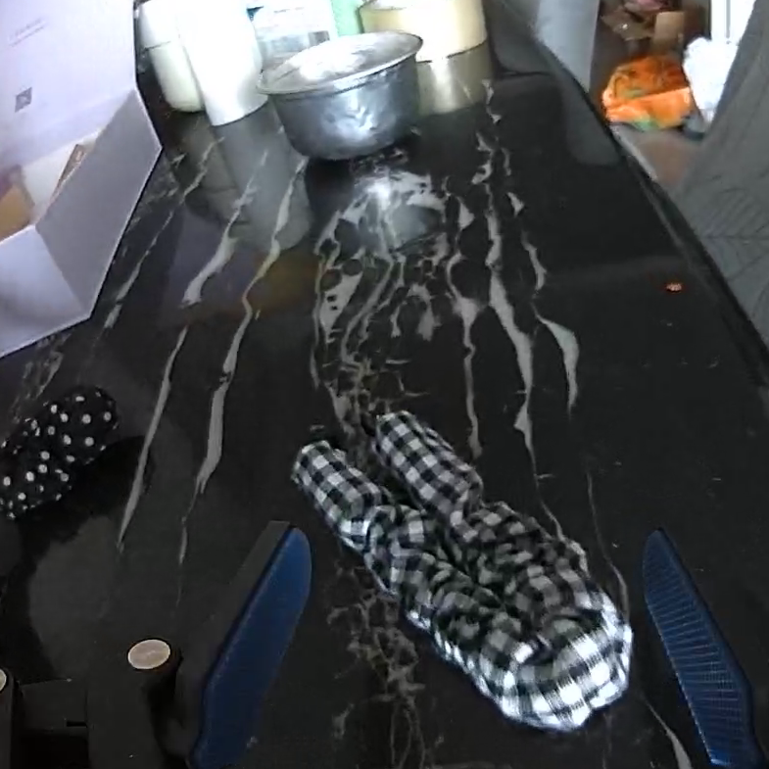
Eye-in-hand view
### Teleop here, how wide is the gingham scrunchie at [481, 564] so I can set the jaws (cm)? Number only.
3.5

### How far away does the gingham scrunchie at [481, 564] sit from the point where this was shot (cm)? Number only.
12.3

